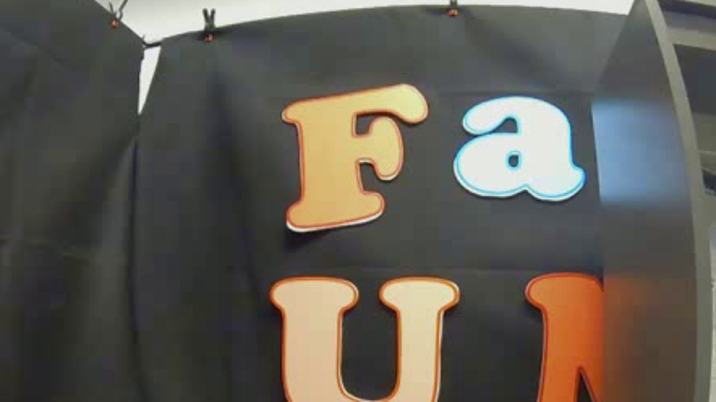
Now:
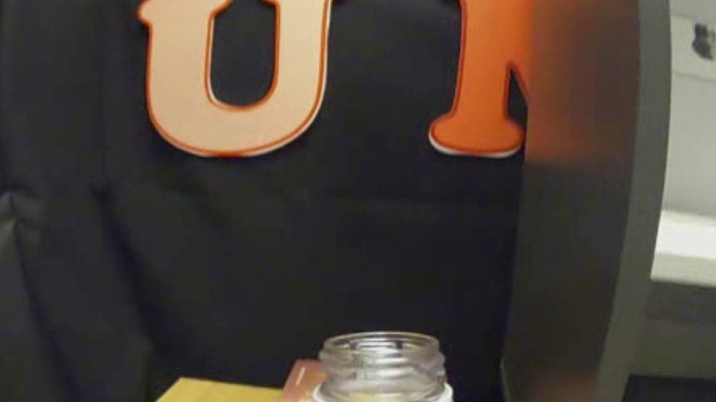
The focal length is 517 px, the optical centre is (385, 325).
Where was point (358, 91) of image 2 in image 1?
[463, 392]
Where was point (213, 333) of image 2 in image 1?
out of view
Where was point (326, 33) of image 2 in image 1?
[439, 343]
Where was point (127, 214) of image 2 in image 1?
out of view
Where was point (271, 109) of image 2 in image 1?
out of view
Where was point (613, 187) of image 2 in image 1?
out of view
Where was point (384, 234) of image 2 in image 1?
out of view
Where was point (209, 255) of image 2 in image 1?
out of view
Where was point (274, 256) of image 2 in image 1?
out of view
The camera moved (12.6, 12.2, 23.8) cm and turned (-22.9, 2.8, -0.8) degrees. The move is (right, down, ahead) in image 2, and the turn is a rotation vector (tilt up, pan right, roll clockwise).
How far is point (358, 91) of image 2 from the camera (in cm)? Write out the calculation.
In image 1: (463, 392)
Lens distortion: too large to triangulate
Depth by eye ~ 59.7 cm
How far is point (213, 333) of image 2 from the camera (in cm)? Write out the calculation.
In image 1: out of view, so can't triangulate
Depth by eye ~ 79.1 cm
